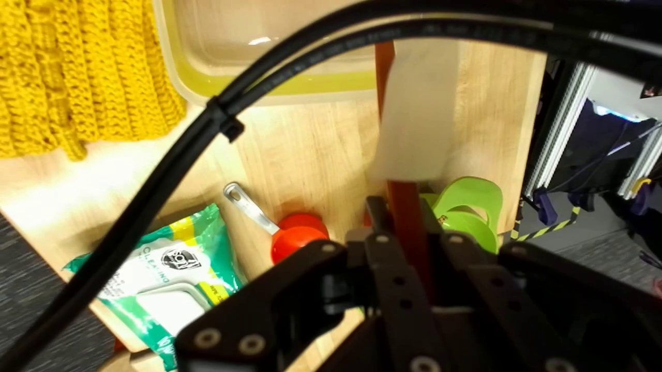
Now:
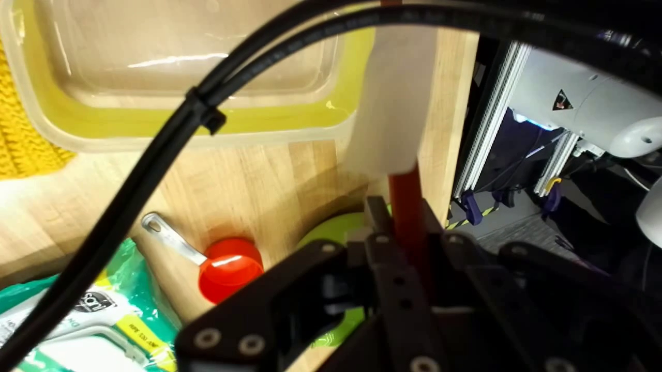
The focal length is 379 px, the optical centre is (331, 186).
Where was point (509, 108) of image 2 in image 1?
[588, 100]
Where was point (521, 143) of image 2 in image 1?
[602, 139]
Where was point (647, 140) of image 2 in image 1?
out of view
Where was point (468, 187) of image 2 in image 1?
[541, 185]
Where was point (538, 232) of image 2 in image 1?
[624, 250]
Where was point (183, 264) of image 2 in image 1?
[259, 233]
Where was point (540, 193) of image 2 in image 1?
[625, 195]
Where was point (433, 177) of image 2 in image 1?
[502, 163]
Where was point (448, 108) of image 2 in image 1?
[520, 89]
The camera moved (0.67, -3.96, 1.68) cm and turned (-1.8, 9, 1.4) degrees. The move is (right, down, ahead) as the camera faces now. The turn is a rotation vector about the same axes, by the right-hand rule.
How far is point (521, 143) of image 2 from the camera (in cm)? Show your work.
Match in image 1: (602, 139)
Lens distortion: small
Without the rotation = (602, 139) rotated by (1.8, -9, -1.4) degrees = (520, 126)
Parallax in y = 126 - 143 = -17 px
Pixels from centre = 126 - 186 = -60 px
Depth = (focal length · move down - pixels from centre · move ahead) / parallax = (379 · (-3.96) - (-60) · 1.68) / (-17) = (-1500.84 - (-100.8)) / (-17) = -1400.04 / (-17) = 82.4 cm
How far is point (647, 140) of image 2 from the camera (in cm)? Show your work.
Match in image 1: out of view, so can't triangulate
Estimated depth ≈ 56.7 cm
